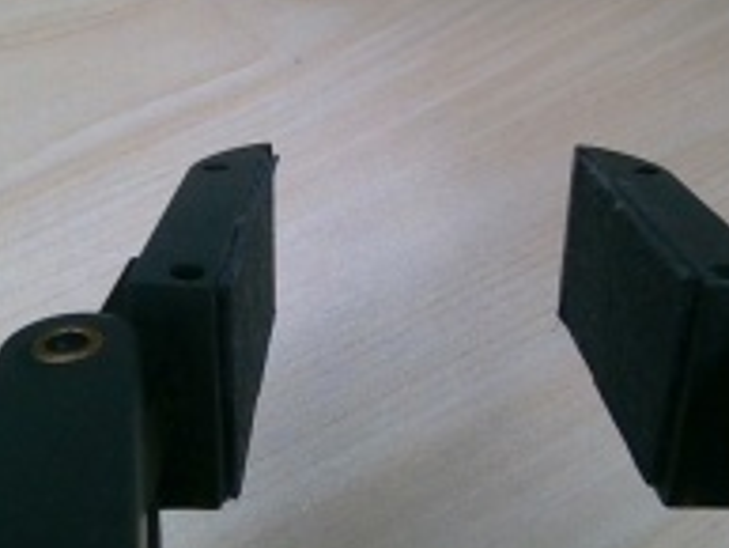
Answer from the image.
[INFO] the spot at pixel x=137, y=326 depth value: 81 millimetres
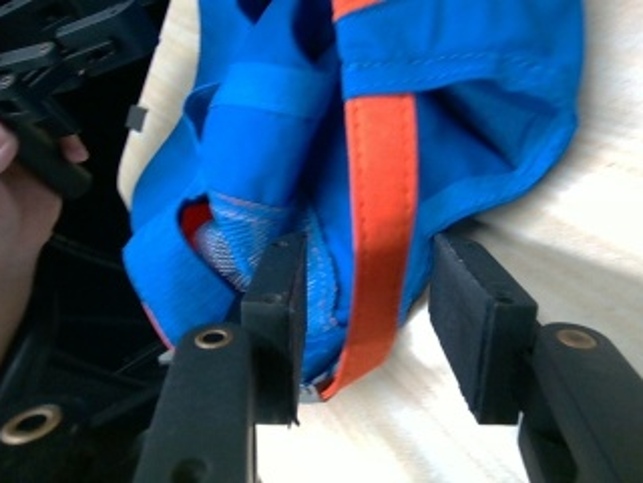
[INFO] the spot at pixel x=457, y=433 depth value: 108 millimetres
